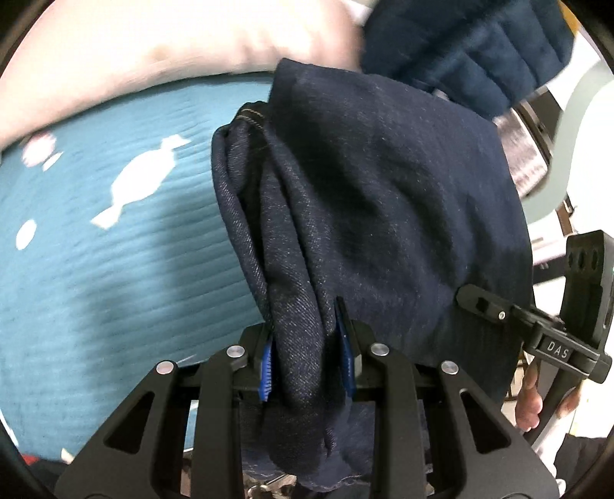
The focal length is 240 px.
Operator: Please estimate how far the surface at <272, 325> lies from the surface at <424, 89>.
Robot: ~47.3 centimeters
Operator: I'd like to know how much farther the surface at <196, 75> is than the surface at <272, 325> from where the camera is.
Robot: ~18.5 centimeters
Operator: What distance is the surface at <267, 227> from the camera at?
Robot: ~11.7 centimeters
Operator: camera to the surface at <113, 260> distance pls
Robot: ~22.0 centimeters
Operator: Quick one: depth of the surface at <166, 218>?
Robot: ~26.6 centimeters
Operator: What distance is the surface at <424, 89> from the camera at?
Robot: ~33.3 centimeters
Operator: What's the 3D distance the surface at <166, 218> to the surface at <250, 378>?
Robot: ~27.0 centimeters
